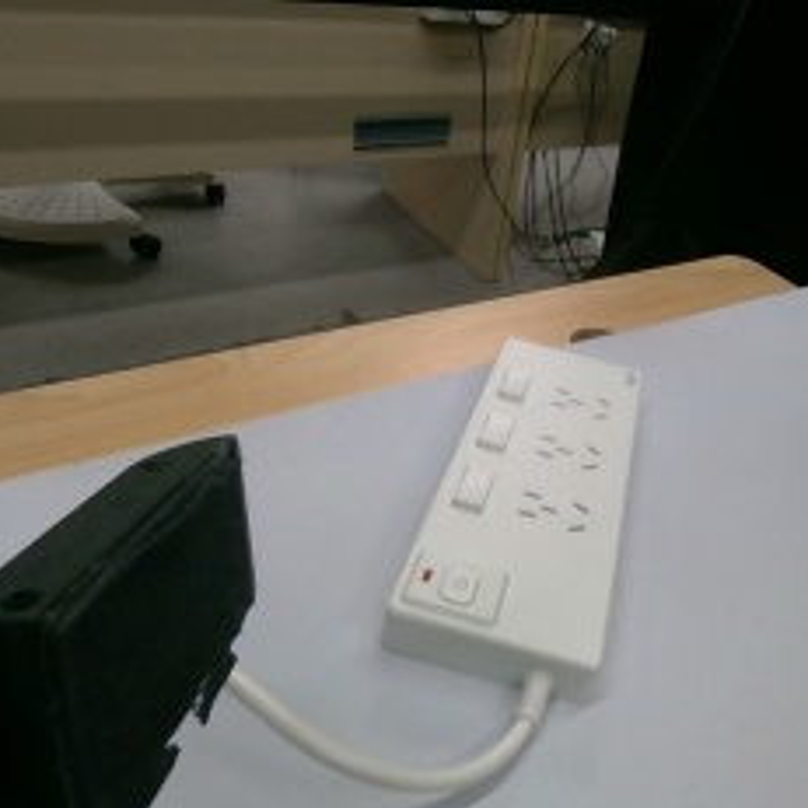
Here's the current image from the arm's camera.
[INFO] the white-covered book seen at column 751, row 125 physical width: white-covered book not found
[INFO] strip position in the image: column 526, row 508
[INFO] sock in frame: nope
